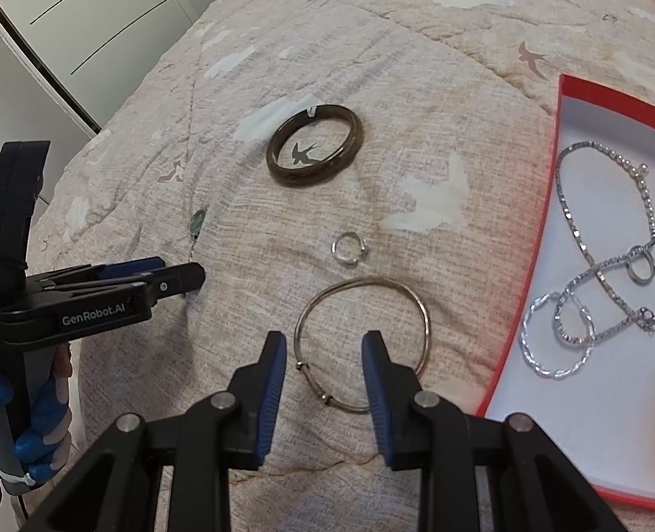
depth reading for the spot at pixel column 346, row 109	0.215 meters
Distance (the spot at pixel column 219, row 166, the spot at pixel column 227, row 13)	0.797 meters
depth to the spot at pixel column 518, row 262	0.132 meters
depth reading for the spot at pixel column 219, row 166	0.254 meters
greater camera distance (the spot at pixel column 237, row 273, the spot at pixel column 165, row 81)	The spot at pixel column 165, row 81
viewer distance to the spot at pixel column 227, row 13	0.678 meters
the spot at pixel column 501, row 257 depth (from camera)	0.136 meters
